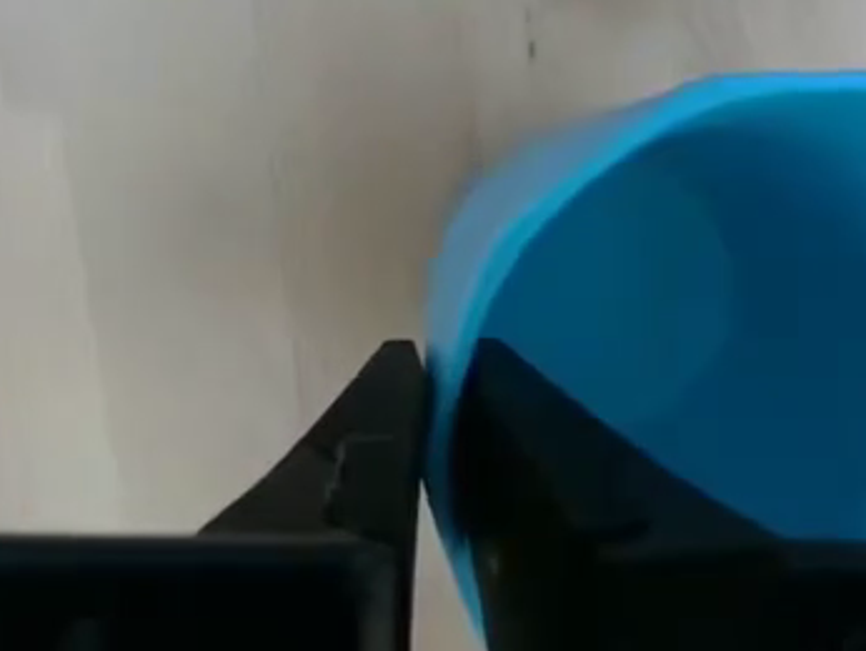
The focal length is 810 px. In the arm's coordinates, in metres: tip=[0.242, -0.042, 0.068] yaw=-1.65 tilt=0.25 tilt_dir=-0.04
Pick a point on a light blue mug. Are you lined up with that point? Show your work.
Light blue mug: pixel (787, 329)
Where the gripper would land: (414, 286)
Offset right in the picture: about 0.072 m
Offset up in the picture: about -0.004 m
Picture right, in the arm's axes = (cos(yaw), sin(yaw)) = (cos(-1.65), sin(-1.65)) = (-0.079, -0.997)
Picture up, in the arm's axes = (-sin(yaw), cos(yaw)) = (0.997, -0.079)
Move = offset right * picture right + offset up * picture up = 0.072 * (-0.079, -0.997) + (-0.004) * (0.997, -0.079) = (-0.010, -0.071) m
Target = tip + move = (0.242, -0.042) + (-0.010, -0.071) = (0.232, -0.113) m
Length of the move = sqrt((-0.010)^2 + (-0.071)^2) = 0.072 m
Lined up (within 0.02 m)? 0.072 >= 0.02, so no
